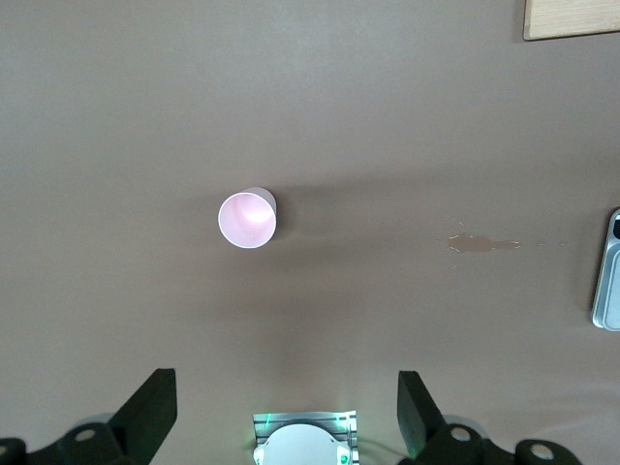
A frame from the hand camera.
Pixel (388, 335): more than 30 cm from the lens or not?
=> yes
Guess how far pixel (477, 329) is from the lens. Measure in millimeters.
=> 635
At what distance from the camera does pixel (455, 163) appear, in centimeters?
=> 53.9
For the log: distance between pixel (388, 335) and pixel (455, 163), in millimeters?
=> 303
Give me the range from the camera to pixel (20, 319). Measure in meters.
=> 0.644
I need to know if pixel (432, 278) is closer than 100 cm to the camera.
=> yes
